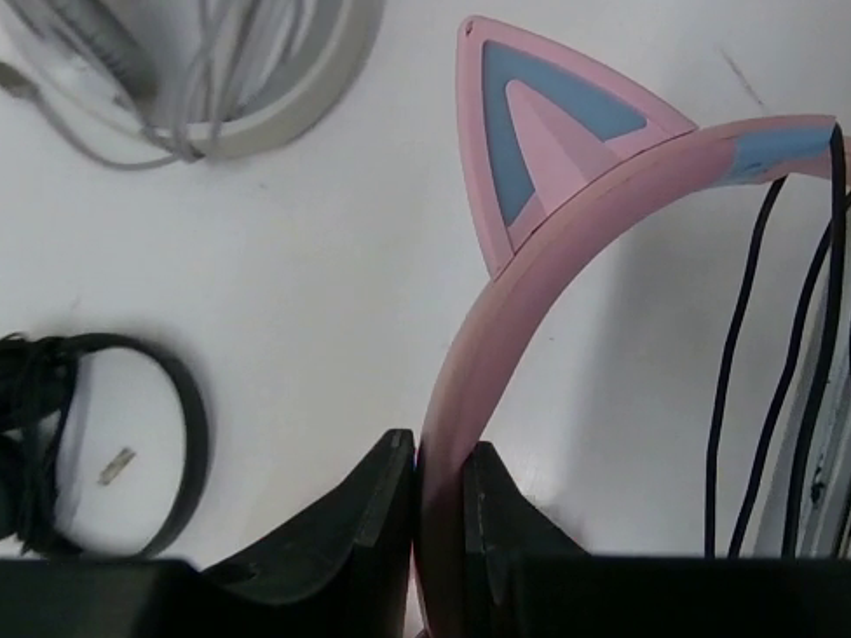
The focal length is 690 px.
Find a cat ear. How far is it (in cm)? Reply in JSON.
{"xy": [548, 117], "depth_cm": 13.7}
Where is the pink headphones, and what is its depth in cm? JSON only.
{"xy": [572, 152], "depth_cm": 13.7}
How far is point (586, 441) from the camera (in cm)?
38.8
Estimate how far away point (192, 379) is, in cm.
43.4
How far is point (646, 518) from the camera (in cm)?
37.9
